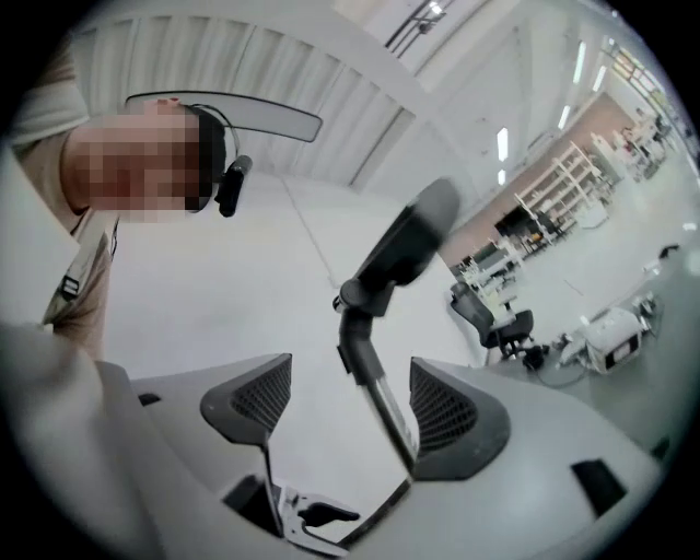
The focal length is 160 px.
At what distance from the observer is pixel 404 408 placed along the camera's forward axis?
2.635 feet

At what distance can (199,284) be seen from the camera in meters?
0.63

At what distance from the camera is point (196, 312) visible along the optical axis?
1.868 ft

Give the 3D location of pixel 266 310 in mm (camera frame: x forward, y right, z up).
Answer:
(750, -401, -155)

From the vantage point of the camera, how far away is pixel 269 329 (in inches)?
28.00

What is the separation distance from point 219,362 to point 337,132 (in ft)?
6.46

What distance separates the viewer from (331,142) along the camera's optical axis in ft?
4.53

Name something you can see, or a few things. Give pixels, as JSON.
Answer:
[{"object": "nozzle", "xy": [403, 243]}, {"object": "wand", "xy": [386, 408]}]

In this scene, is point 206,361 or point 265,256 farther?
point 265,256

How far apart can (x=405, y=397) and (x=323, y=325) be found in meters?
0.67

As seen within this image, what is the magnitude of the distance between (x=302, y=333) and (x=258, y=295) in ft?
0.94

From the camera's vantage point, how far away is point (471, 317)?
148.2 centimetres

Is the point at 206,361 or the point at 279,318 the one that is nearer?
the point at 206,361

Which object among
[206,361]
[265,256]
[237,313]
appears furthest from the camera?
[265,256]

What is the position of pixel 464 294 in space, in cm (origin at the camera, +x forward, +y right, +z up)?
(160.5, 127.4, -18.2)

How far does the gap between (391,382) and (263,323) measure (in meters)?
0.78

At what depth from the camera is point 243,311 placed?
68.9 cm

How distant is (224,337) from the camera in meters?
0.59
